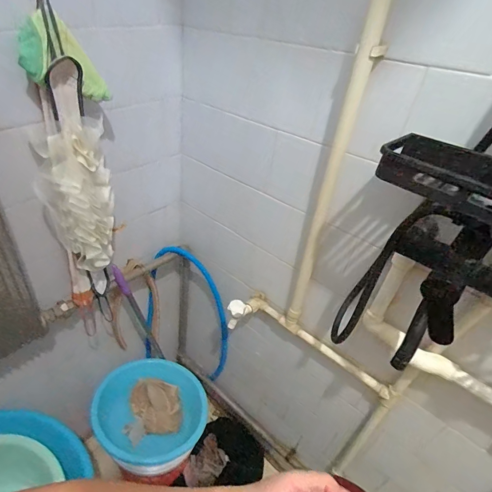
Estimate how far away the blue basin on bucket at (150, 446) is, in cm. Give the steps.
Opposite edges: (89, 416), (208, 416)
Real size: about 37.3 cm
Size in pixels = 208 - 89 = 119 px
Focal length: about 340 px
Depth = focal length * real size / size in pixels = 340 * 37.3 / 119 = 106.6 cm
